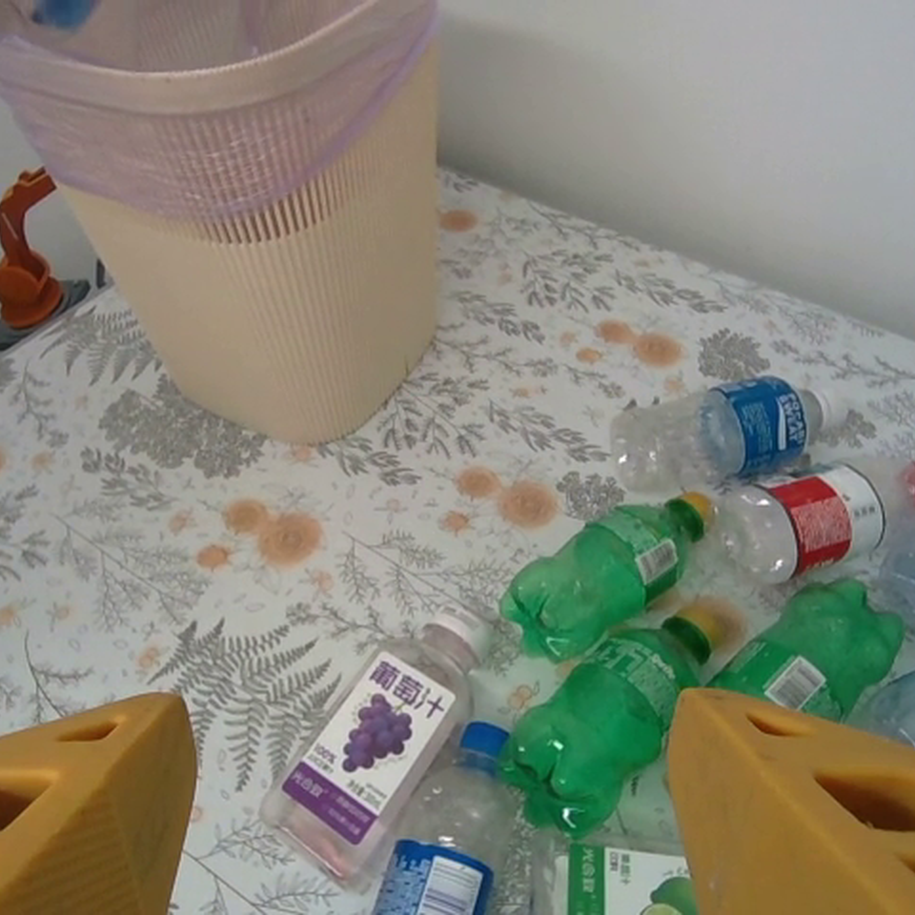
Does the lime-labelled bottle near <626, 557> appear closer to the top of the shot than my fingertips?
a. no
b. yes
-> b
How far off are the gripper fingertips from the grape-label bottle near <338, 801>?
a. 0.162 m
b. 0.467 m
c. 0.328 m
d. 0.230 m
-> c
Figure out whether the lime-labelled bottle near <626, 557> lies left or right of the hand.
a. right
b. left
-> a
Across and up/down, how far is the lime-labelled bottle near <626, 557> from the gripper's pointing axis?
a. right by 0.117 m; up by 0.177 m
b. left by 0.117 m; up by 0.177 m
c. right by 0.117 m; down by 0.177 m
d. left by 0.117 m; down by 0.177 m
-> c
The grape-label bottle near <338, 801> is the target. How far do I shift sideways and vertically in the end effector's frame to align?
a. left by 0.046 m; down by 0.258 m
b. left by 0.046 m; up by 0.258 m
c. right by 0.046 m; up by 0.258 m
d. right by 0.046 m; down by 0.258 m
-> a
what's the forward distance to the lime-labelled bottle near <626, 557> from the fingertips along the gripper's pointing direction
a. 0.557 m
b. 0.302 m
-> b
